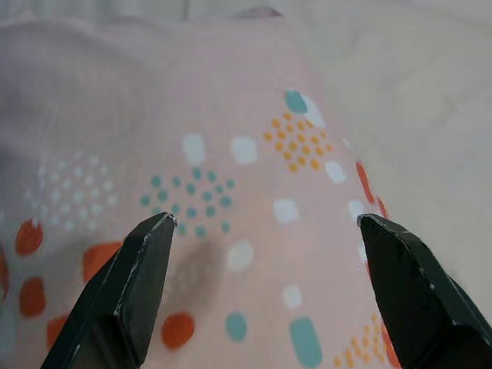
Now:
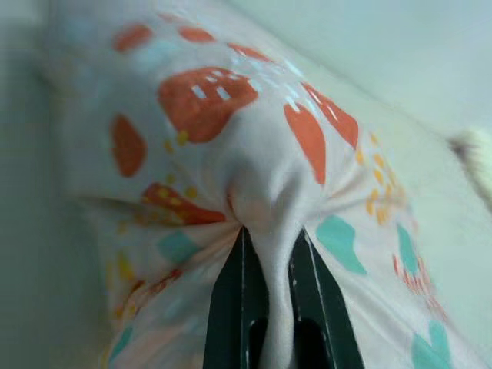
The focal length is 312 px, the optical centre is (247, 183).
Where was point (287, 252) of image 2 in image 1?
moved
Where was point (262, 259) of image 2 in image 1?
moved
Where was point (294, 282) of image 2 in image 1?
on the gripper
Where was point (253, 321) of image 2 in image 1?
on the gripper
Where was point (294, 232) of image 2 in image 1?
moved
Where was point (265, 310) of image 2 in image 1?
on the gripper
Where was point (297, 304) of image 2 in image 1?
on the gripper
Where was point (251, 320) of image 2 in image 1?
on the gripper
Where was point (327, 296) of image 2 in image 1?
on the gripper
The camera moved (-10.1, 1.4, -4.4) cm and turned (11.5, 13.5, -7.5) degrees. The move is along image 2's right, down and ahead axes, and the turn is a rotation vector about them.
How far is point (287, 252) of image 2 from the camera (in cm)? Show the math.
Match in image 1: it moved, so can't triangulate
Depth ≈ 7.5 cm
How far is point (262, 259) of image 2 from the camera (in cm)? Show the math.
Match in image 1: it moved, so can't triangulate
Depth ≈ 7.5 cm
